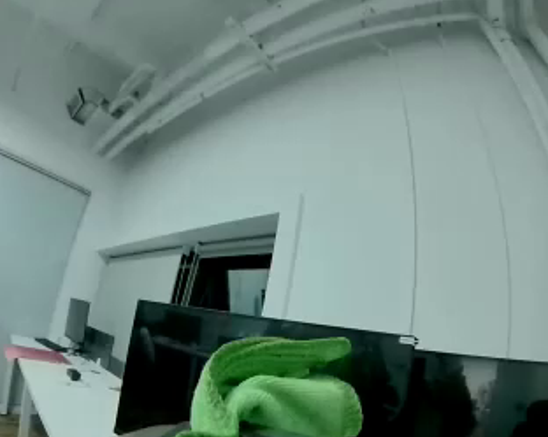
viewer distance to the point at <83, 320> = 151 centimeters
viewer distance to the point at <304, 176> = 132 centimeters
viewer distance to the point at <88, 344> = 156 centimeters
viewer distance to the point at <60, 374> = 96 centimeters
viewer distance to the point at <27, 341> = 140 centimeters
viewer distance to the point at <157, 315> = 55 centimeters
